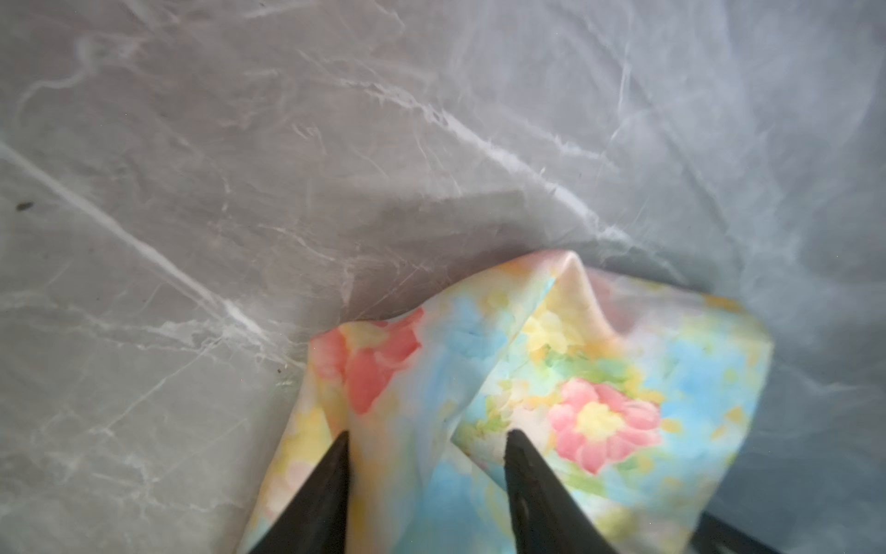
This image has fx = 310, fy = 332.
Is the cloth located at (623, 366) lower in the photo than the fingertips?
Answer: no
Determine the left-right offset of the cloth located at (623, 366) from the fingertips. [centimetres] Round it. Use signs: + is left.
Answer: -8
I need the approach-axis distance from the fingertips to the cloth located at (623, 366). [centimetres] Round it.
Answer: 3
